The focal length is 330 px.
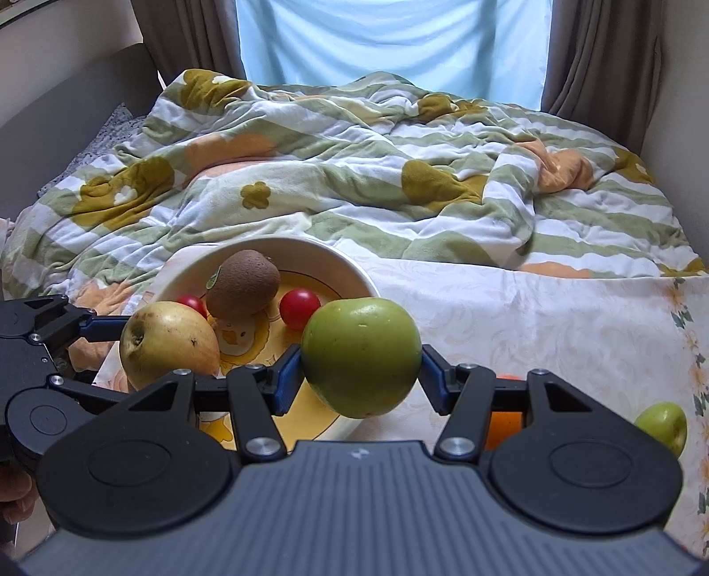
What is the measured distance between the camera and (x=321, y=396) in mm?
122

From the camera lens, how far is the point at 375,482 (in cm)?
4.8

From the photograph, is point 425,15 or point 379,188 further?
point 425,15

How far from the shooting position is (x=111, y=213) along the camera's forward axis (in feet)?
2.130

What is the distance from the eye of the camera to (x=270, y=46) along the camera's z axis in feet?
3.770

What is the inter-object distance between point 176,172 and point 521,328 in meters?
0.822

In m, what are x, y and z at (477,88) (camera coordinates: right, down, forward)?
(0.485, -0.749, 1.132)

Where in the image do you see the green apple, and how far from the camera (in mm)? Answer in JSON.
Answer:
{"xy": [360, 356], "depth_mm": 111}

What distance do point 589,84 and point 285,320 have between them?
1.289 metres

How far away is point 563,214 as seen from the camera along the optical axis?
0.597m

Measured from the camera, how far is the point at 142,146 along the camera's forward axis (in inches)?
29.93

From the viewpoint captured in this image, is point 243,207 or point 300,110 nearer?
point 243,207

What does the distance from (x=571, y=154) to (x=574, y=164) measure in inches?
1.65

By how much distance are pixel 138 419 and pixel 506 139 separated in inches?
35.21

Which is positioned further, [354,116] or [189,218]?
[354,116]

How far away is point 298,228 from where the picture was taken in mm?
586

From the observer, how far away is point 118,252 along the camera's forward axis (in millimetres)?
590

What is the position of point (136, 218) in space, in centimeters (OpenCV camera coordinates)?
(-54.2, -13.1, 66.8)
